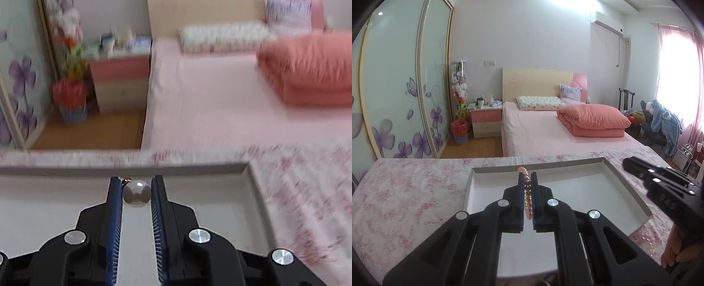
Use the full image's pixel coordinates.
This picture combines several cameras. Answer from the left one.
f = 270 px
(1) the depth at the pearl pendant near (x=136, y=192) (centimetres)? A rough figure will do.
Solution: about 12 centimetres
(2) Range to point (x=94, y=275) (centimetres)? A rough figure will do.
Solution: about 6 centimetres
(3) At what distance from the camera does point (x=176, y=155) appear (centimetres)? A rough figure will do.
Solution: about 35 centimetres
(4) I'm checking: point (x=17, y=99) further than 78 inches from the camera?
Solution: no
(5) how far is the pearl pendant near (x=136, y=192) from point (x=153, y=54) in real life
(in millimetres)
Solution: about 1754 millimetres
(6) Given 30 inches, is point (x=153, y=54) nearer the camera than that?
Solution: no
